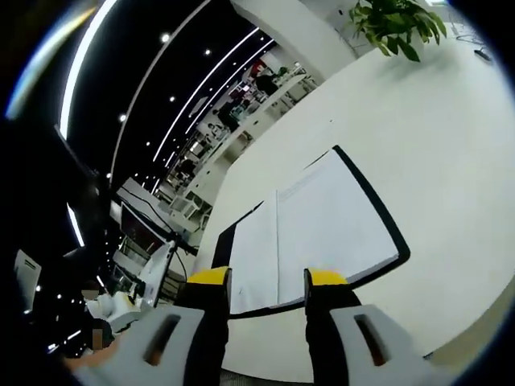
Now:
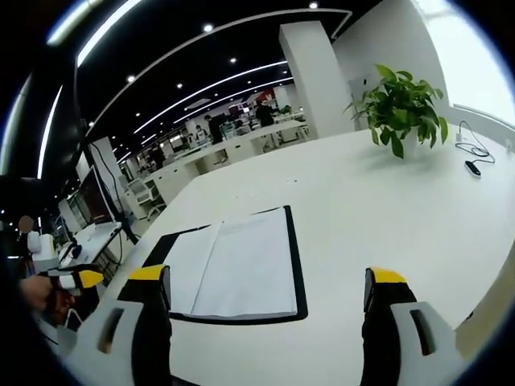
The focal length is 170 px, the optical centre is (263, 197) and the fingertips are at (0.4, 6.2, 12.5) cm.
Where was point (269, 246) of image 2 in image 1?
[337, 192]
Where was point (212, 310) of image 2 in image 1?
[300, 291]
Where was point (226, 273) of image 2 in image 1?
[302, 241]
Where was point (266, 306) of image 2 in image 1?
[362, 260]
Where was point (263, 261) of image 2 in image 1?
[338, 210]
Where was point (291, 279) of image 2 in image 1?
[377, 217]
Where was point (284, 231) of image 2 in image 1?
[345, 170]
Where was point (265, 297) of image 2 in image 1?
[357, 249]
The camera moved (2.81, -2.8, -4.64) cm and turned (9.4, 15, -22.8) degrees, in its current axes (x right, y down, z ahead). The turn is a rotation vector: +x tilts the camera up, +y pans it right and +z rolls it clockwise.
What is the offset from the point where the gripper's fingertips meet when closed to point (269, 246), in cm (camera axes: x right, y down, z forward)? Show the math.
In image 1: (337, 192)
Lens distortion: too large to triangulate
Depth by eye ≈ 34.3 cm
Right of the camera ≈ 1.1 cm
Down from the camera ≈ 10.2 cm
Offset = (right, down, depth) − fingertips = (1.1, 10.2, 34.3) − (0.4, 6.2, 12.5) = (0.7, 4.0, 21.8) cm
Between the fingers? no
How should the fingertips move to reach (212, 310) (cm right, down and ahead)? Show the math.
In image 1: (300, 291)
Lens distortion: too large to triangulate
Depth by eye ≈ 23.5 cm
Right of the camera ≈ -8.9 cm
Down from the camera ≈ 19.5 cm
Offset = (right, down, depth) − fingertips = (-8.9, 19.5, 23.5) − (0.4, 6.2, 12.5) = (-9.3, 13.3, 11.0) cm
Between the fingers? no
